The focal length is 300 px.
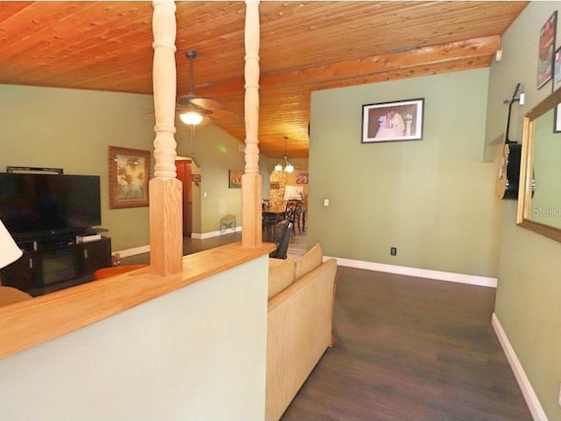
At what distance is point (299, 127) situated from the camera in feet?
23.3

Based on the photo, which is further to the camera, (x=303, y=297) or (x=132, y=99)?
(x=132, y=99)

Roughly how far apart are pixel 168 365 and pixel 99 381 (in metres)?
0.23

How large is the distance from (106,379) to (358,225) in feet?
14.8

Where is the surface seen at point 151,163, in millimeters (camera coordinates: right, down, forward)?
(-2562, -929, 5844)

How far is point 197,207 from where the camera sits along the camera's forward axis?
752 centimetres

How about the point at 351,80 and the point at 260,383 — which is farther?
the point at 351,80

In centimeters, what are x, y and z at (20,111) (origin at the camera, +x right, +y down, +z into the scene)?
(-354, -134, 397)

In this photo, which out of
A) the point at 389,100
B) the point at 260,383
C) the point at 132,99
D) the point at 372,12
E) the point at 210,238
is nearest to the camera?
the point at 260,383

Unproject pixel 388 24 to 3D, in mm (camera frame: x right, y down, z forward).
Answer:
(1179, -2034, 3249)

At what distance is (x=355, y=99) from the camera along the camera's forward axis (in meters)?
4.83

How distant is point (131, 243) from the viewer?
221 inches

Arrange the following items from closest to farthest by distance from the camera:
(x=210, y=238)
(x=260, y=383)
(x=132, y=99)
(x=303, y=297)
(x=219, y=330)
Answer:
(x=219, y=330) < (x=260, y=383) < (x=303, y=297) < (x=132, y=99) < (x=210, y=238)

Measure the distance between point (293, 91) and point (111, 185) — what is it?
362 cm

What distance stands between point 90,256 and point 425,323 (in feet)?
14.7

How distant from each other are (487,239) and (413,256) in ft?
3.20

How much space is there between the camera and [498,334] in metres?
2.69

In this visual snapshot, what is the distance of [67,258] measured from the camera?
4.10 metres

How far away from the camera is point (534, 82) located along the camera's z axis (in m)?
2.22

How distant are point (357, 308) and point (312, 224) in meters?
2.24

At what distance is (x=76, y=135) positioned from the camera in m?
4.61

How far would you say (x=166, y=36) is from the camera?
0.88 m

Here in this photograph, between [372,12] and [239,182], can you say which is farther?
[239,182]
